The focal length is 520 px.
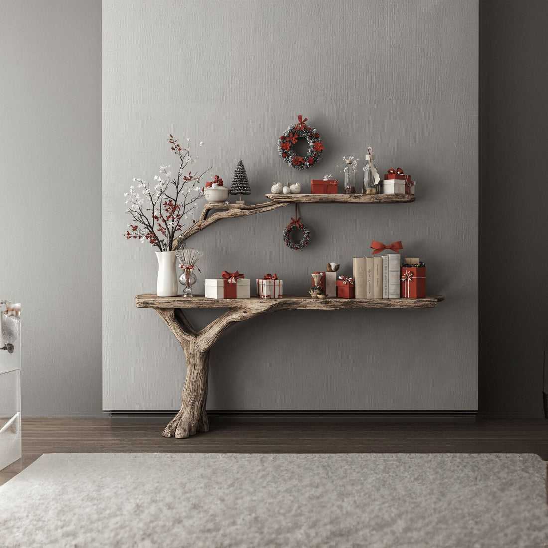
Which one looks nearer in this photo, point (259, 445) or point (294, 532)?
point (294, 532)

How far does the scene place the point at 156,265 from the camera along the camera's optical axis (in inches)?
132

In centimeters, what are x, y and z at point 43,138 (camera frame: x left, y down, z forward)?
(158, -92, 352)

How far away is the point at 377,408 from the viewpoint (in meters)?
3.37

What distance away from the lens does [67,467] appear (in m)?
2.63

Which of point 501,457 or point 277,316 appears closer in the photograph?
point 501,457

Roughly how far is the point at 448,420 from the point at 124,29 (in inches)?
129

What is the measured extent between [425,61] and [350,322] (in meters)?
1.75

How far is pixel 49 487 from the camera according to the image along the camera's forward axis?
239 centimetres

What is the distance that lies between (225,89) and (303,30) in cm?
63

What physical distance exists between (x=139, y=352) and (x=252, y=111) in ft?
5.66

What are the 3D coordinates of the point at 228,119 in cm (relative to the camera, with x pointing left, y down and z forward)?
(29, -100, 333)

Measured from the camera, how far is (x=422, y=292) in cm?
312

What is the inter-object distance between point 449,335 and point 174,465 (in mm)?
1895

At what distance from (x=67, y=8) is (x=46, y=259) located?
1.72 metres

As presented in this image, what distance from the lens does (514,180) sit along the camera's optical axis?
356cm

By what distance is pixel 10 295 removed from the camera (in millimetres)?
3447

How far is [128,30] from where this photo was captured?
3311 millimetres

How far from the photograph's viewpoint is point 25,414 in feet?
11.6

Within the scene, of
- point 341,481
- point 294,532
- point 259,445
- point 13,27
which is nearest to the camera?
point 294,532

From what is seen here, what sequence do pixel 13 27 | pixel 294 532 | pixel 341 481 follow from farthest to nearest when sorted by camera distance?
1. pixel 13 27
2. pixel 341 481
3. pixel 294 532

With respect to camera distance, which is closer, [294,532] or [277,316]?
[294,532]

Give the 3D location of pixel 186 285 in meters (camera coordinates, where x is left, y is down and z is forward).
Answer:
(0.53, 0.07, 3.15)
